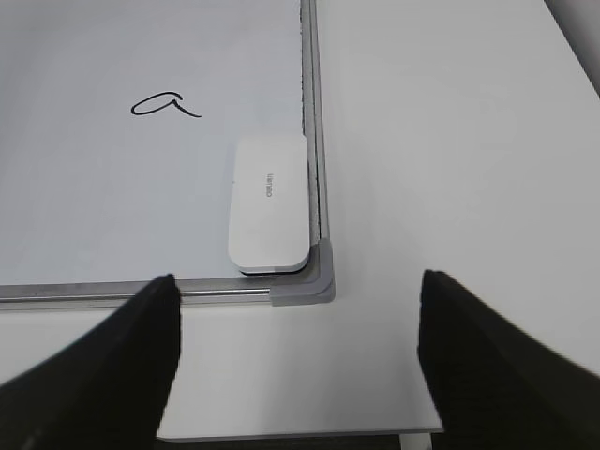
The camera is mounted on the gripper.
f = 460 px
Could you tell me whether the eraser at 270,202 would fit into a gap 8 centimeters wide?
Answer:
Yes.
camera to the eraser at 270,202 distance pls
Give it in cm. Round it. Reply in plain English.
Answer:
Depth: 35 centimeters.
